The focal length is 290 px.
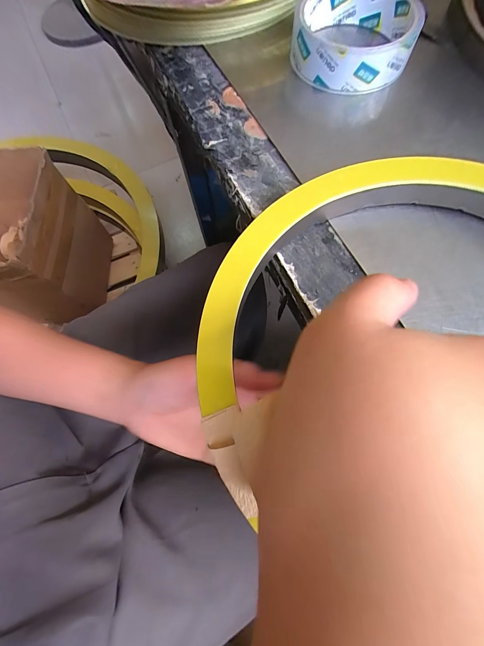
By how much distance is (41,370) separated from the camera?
0.781ft

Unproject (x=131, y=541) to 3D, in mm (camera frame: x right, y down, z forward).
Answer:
(-109, 214, 268)

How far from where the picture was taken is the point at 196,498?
302mm

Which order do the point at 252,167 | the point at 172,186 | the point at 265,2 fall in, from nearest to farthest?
1. the point at 252,167
2. the point at 265,2
3. the point at 172,186

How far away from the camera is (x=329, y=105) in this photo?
23.4cm

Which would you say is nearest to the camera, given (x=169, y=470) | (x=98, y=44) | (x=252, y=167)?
(x=252, y=167)

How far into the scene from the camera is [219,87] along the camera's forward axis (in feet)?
0.753

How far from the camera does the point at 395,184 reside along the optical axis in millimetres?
170

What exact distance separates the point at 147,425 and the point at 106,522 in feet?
0.393

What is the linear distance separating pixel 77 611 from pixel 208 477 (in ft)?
0.498

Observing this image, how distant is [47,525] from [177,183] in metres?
1.138

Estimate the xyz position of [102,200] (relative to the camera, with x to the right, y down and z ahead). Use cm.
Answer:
(-42.4, -36.4, 87.7)

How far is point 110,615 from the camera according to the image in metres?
0.220

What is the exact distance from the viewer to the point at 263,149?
0.206 meters

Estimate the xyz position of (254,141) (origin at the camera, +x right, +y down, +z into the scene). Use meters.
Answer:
(0.008, -0.127, 0.210)

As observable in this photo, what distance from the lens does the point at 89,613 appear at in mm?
209

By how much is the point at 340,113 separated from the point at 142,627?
481mm

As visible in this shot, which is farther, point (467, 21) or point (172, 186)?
point (172, 186)

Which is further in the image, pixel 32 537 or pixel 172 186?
pixel 172 186

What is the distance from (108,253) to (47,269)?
0.285 m

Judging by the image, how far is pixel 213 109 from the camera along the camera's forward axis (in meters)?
0.219

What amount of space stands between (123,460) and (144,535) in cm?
7.5
